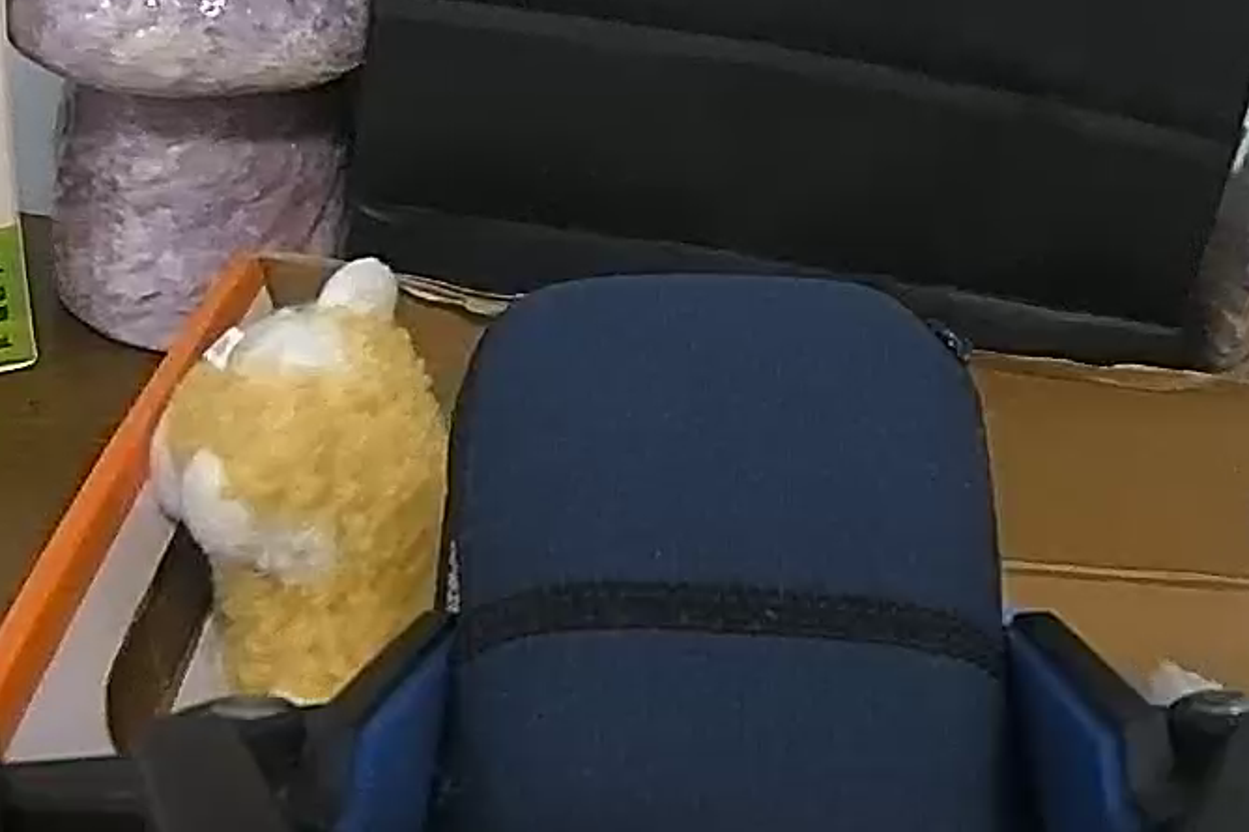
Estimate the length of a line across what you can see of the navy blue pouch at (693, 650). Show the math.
Real span ≈ 5.6 cm
Edges: (448, 653), (1004, 648)
Span in pixels = √((1004 − 448)² + (653 − 648)²) = 556 px
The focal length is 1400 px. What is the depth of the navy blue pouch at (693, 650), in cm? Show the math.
Distance = focal length × real span ÷ span in pixels = 1400 × 5.6 ÷ 556 = 14.1 cm
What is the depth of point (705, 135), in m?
0.395
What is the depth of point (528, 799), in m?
0.123
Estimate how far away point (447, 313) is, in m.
0.353
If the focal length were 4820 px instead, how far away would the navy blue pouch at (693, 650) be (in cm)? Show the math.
Distance = focal length × real span ÷ span in pixels = 4820 × 5.6 ÷ 556 = 48.5 cm
